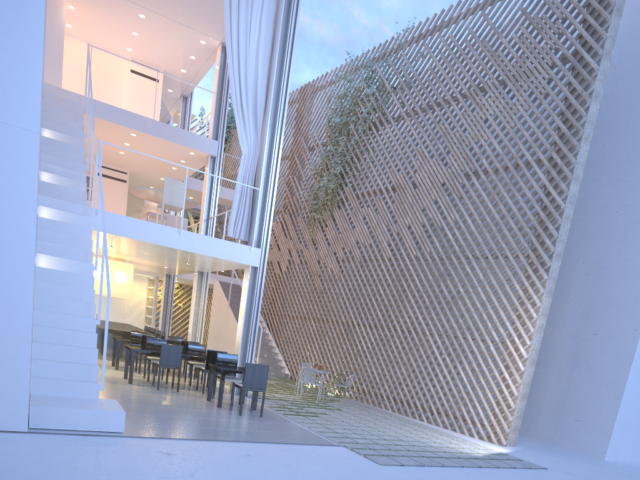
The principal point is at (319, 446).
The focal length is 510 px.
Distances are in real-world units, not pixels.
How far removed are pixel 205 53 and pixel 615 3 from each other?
444 centimetres

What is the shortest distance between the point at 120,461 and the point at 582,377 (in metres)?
4.49

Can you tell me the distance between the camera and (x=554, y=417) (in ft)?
17.5

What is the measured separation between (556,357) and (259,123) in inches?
144

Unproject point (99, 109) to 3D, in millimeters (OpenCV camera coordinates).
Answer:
(-2344, -3582, 5455)

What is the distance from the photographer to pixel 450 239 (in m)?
5.13

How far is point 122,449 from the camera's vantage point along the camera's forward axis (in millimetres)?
2592

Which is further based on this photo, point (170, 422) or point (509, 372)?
point (509, 372)

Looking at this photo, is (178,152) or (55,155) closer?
(55,155)

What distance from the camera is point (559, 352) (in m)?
5.31

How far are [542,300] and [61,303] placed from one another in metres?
3.78

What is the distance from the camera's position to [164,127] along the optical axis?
5.78 m

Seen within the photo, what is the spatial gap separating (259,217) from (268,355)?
9.90 feet

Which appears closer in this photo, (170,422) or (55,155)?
(170,422)

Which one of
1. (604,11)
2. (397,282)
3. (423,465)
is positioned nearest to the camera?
(423,465)

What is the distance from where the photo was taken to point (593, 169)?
199 inches

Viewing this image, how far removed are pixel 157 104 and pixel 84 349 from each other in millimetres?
5402

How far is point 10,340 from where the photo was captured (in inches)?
96.8

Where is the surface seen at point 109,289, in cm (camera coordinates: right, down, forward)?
(-124, -92, 302)

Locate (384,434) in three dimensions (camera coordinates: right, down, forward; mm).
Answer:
(525, -99, 4212)

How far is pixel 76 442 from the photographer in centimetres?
258

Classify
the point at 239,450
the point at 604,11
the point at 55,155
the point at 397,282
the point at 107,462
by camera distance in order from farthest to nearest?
the point at 397,282
the point at 55,155
the point at 604,11
the point at 239,450
the point at 107,462

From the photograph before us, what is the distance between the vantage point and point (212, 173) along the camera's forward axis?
621 cm
